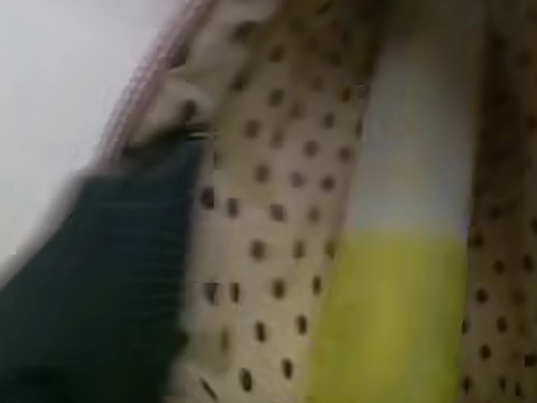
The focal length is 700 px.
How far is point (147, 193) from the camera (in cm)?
7.6
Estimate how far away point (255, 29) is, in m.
0.10
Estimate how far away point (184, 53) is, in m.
0.09
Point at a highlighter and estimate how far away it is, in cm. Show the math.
Location: (398, 271)
Endpoints: (351, 196), (470, 210)
Apparent span = √((470 − 351)² + (210 − 196)²) = 120 px
True span ≈ 2.1 cm
Depth = focal length × true span / apparent span = 700 × 2.1 / 120 = 12.2 cm
